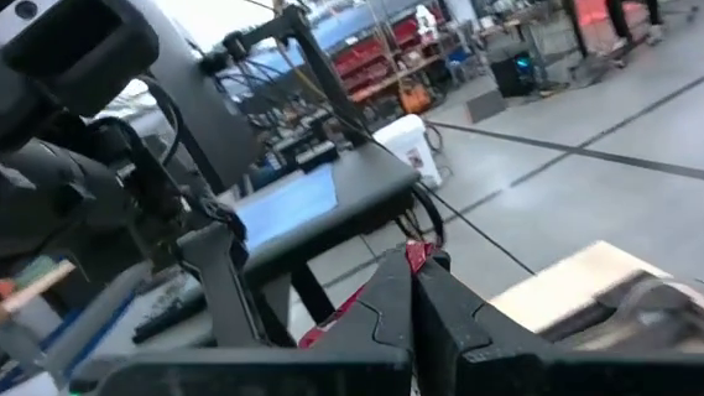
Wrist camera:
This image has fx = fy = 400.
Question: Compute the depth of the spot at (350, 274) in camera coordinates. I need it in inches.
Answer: 99.1 inches

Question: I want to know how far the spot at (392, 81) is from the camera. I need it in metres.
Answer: 5.034 metres

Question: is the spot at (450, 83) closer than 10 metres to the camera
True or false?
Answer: true

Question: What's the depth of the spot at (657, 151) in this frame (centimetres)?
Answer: 217.4 centimetres

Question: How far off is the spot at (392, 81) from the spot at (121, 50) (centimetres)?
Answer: 513.1 centimetres

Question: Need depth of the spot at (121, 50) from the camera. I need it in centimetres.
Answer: 13.6 centimetres

